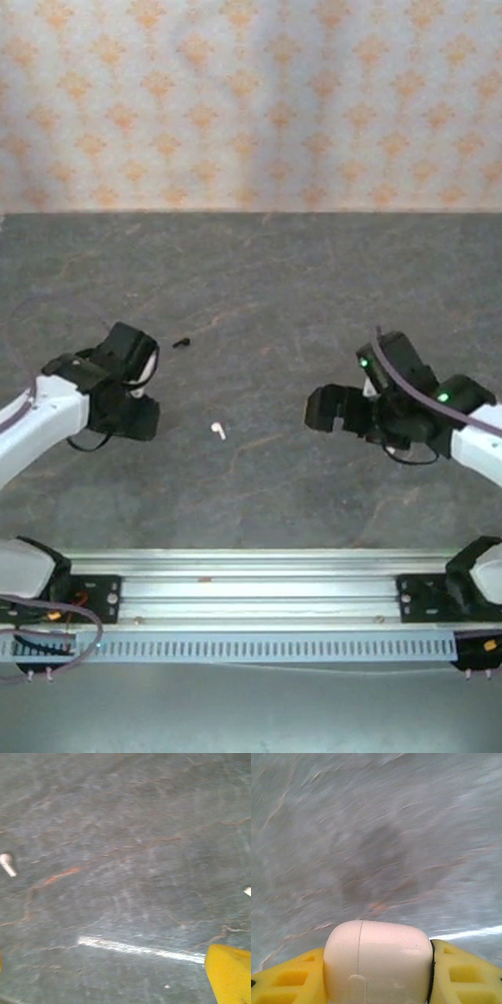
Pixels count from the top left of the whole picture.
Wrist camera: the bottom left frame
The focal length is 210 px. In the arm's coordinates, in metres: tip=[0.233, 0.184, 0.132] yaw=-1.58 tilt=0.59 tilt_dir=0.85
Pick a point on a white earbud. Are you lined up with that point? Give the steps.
White earbud: pixel (6, 864)
Spot straight below the gripper: (157, 904)
Error right in the picture ~ -0.190 m
Error up in the picture ~ 0.037 m
Picture right, in the arm's axes = (cos(yaw), sin(yaw)) = (cos(-1.58), sin(-1.58)) = (-0.009, -1.000)
Picture up, in the arm's axes = (-sin(yaw), cos(yaw)) = (1.000, -0.009)
Move = error right * picture right + error up * picture up = -0.190 * (-0.009, -1.000) + 0.037 * (1.000, -0.009) = (0.039, 0.190) m
Target = tip + move = (0.233, 0.184) + (0.039, 0.190) = (0.272, 0.374) m
Length of the move = sqrt(0.039**2 + 0.190**2) = 0.194 m
Lined up (within 0.02 m)? 0.194 >= 0.02, so no
